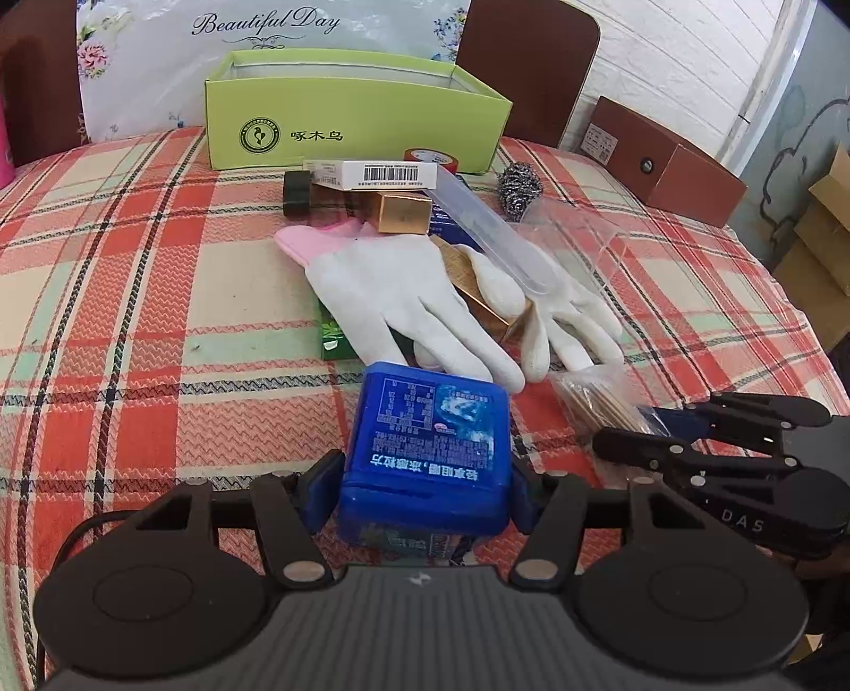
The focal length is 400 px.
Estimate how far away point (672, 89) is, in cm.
49.1
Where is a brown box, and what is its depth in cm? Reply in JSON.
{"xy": [665, 171], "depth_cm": 42.1}
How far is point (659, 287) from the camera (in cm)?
34.6
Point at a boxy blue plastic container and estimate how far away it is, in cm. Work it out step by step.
Pixel: (426, 481)
Edges: (349, 449), (510, 479)
Apparent size = sqrt((510 - 349)^2 + (479 - 449)^2) = 164 px
Actual size ≈ 5.0 cm
Depth = focal length * actual size / apparent size = 400 * 5.0 / 164 = 12.2 cm
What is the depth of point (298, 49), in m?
0.330
